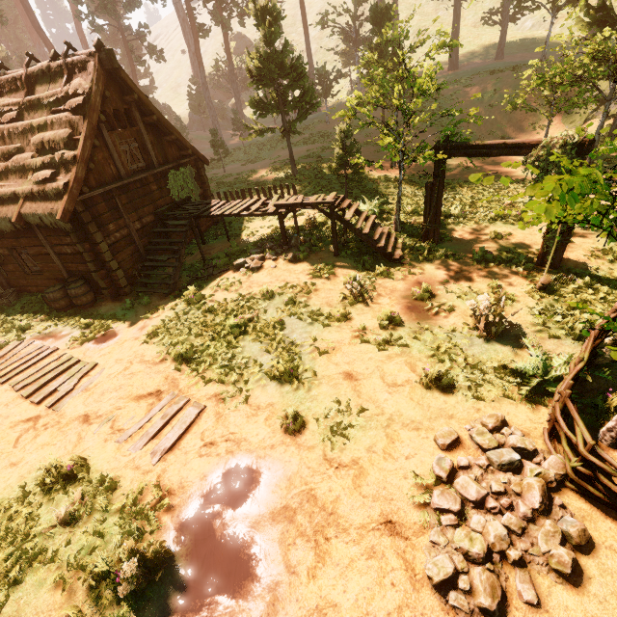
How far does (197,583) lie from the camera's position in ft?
14.1

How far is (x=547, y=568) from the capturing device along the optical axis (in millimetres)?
3912

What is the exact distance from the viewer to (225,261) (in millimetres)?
12305

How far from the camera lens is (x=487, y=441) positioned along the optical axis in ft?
16.8

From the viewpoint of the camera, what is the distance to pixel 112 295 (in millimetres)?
11922

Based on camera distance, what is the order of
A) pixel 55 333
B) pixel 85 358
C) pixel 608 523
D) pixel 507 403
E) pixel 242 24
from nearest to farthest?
1. pixel 608 523
2. pixel 507 403
3. pixel 85 358
4. pixel 55 333
5. pixel 242 24

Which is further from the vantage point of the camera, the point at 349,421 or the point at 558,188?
the point at 349,421

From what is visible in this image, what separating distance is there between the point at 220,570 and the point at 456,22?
1776 inches

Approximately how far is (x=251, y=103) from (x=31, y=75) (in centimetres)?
957

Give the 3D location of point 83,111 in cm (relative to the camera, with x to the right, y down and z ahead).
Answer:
(-783, -685, 1073)

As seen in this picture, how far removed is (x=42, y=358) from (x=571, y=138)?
15.9 m

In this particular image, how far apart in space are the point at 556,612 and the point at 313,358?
213 inches

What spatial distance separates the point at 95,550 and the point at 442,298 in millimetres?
9344

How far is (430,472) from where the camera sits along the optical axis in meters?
5.05

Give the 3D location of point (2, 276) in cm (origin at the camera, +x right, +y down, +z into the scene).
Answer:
(-1334, -141, 1345)

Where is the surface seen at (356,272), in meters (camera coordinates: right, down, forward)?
(1.56, -1.18, 10.05)

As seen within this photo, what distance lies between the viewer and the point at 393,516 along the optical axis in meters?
4.63

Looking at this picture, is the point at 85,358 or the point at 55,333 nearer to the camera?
the point at 85,358

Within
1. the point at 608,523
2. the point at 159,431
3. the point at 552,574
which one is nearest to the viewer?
the point at 552,574

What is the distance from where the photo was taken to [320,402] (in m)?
6.49

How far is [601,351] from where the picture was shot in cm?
664

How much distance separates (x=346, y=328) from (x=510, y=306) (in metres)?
4.50

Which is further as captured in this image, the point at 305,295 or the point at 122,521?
the point at 305,295
